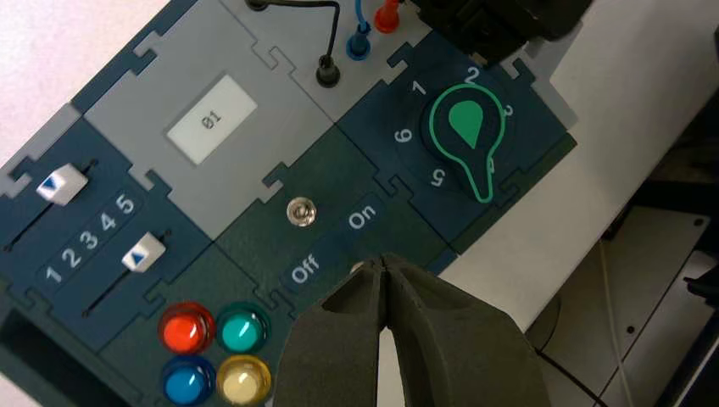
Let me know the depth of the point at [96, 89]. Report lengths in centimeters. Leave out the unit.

20.2

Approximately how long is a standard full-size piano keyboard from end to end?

About 1.2 metres

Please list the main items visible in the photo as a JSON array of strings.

["rotary dial", "sliders", "toggle switch", "domed buttons", "plugs with cables", "rectangular white label", "puzzle-shaped panels", "gripper fingers"]

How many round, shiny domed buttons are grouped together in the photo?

There are four round, shiny domed buttons grouped together.

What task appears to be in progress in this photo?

A gripper appears to be reaching for a control near the On and Off markings on a board.

